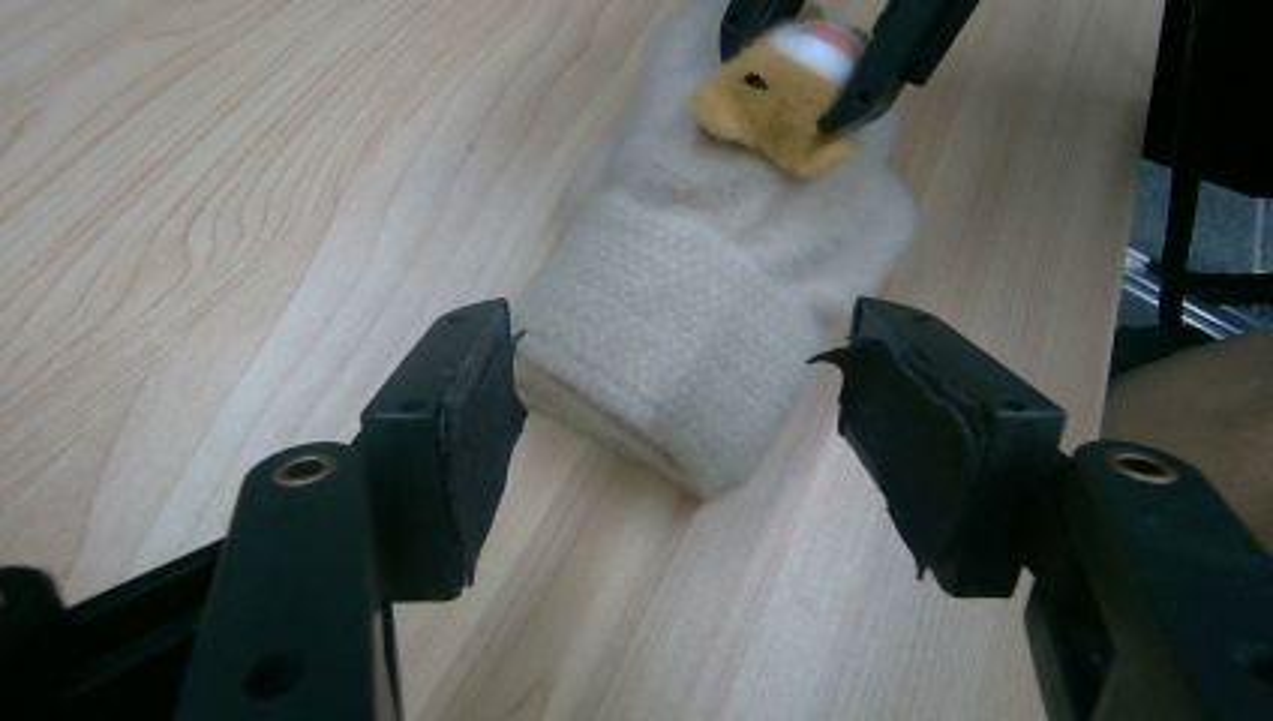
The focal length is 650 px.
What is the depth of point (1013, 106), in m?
0.288
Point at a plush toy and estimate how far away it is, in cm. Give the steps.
Pixel: (761, 100)
Edges: (708, 85), (833, 100)
Apparent size = sqrt((833 - 708)^2 + (100 - 85)^2) = 126 px
Real size ≈ 2.9 cm
Depth = focal length * real size / apparent size = 650 * 2.9 / 126 = 15.0 cm
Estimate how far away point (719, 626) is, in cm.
16.6
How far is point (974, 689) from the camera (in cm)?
16.8
